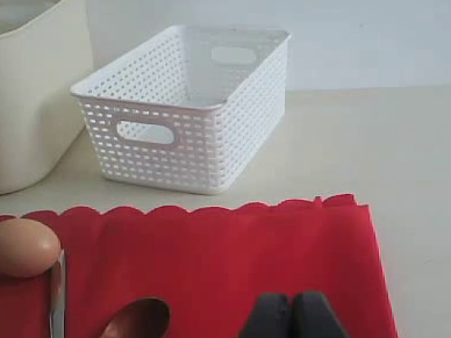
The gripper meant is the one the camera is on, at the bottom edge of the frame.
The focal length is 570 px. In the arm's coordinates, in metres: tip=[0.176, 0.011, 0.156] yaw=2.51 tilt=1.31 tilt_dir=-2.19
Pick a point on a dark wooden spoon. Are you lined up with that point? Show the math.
Dark wooden spoon: pixel (128, 331)
Spot straight below the gripper: below the picture
Gap right in the picture: about -0.101 m
Gap up in the picture: about 0.159 m
Picture right, in the arm's axes = (cos(yaw), sin(yaw)) = (cos(2.51), sin(2.51)) = (-0.807, 0.590)
Picture up, in the arm's axes = (-sin(yaw), cos(yaw)) = (-0.590, -0.807)
Move = gap right * picture right + gap up * picture up = -0.101 * (-0.807, 0.590) + 0.159 * (-0.590, -0.807) = (-0.012, -0.188) m
Goal = tip + move = (0.176, 0.011) + (-0.012, -0.188) = (0.164, -0.177) m
Length of the move = sqrt((-0.012)^2 + (-0.188)^2) = 0.188 m
Lined up (within 0.02 m)? 0.188 >= 0.02, so no
